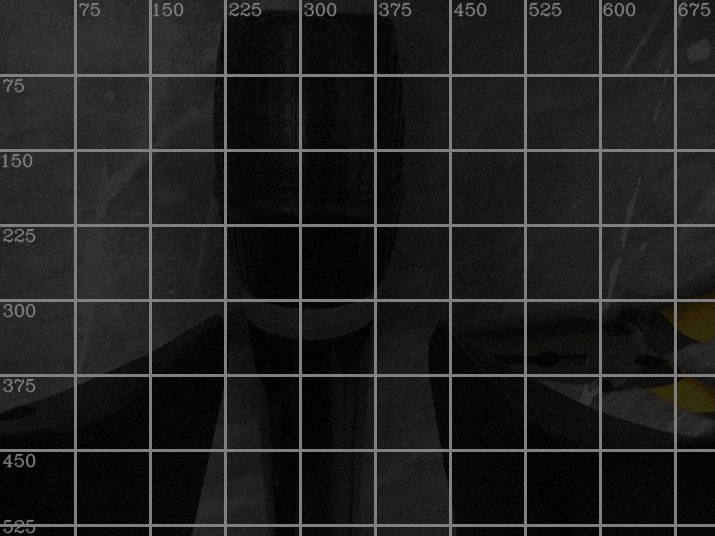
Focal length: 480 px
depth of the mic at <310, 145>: 9.6 cm
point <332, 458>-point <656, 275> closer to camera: point <332, 458>
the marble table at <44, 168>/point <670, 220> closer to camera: the marble table at <44, 168>
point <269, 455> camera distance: 13.6 cm
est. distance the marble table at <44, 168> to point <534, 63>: 13.8 cm
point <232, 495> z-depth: 18.6 cm
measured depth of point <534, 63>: 13.5 cm
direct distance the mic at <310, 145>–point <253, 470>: 13.6 cm
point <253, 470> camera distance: 18.2 cm
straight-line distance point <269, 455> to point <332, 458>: 1.8 cm
